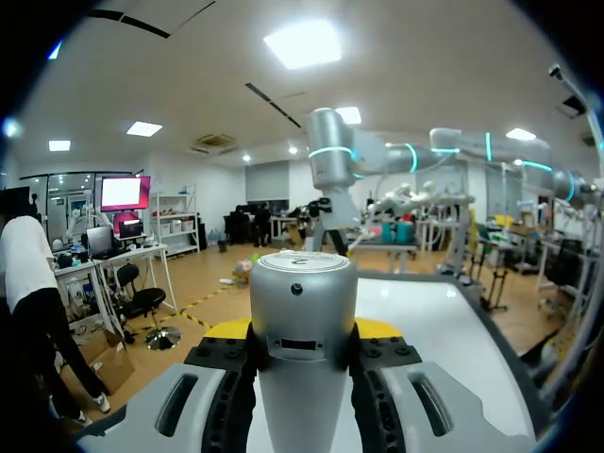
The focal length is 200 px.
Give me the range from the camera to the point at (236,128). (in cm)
328.2 cm.
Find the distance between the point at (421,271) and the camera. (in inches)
113.6 in.
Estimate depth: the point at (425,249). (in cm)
440.5 cm.
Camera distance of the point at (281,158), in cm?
527.1 cm.
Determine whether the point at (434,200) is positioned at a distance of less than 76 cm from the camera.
Nope.
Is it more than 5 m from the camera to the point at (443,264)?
Nope.
